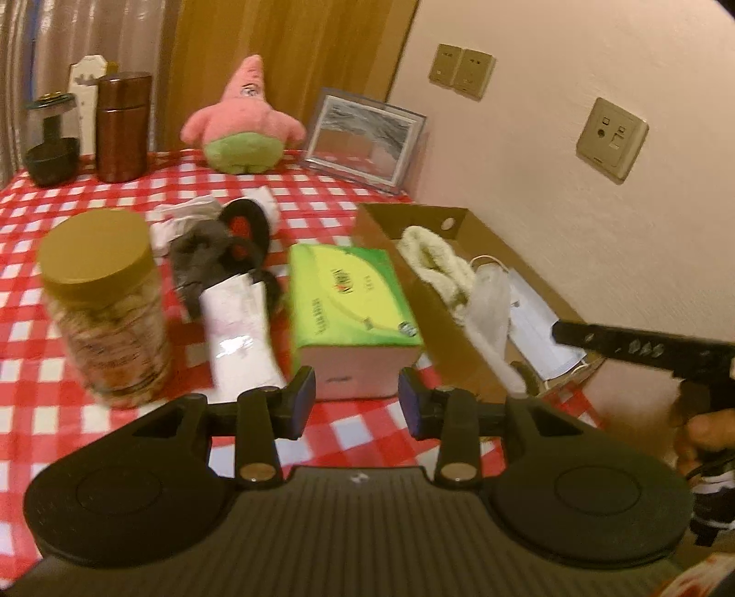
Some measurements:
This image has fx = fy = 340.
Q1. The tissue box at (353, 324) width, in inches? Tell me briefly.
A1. The tissue box at (353, 324) measures 3.9 in across.

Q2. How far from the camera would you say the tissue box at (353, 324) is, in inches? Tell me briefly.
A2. The tissue box at (353, 324) sits 9.9 in from the camera.

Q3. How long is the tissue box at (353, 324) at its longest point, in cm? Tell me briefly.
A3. Measured end to end, the tissue box at (353, 324) is approximately 14.0 cm.

